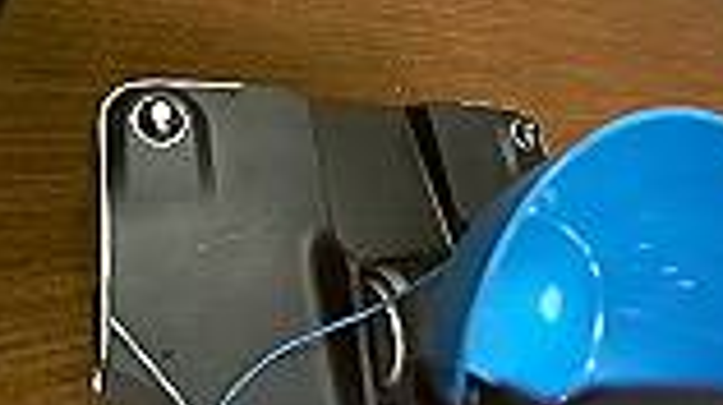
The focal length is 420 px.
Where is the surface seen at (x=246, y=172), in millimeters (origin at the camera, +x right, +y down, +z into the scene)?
(-131, -34, 476)

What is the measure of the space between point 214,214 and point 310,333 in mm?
163

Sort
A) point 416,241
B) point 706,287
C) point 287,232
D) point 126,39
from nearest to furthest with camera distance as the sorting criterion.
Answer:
1. point 706,287
2. point 287,232
3. point 416,241
4. point 126,39

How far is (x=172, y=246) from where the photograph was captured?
424 millimetres

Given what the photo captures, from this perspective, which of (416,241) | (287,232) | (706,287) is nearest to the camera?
(706,287)

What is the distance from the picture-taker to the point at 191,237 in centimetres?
43.3

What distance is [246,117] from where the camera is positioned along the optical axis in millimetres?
498

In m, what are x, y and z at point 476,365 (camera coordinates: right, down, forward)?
(0.047, 0.067, 0.171)

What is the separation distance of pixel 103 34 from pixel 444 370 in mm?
821

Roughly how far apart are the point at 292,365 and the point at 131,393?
0.504 ft

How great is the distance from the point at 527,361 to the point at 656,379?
2.18 inches

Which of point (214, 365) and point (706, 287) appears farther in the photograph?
point (214, 365)

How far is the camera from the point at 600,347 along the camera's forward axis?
19.2cm

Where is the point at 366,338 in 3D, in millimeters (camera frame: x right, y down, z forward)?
(5, 135, 416)

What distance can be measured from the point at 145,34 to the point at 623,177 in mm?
825

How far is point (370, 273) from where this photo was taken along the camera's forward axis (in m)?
0.427

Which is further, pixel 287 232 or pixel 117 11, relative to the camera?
pixel 117 11

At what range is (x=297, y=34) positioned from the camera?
780 mm

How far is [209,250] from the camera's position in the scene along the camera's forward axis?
17.12 inches

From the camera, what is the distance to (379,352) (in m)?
0.407

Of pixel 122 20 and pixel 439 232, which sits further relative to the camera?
pixel 122 20

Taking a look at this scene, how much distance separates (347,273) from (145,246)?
20.3cm

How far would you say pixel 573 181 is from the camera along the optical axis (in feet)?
0.547
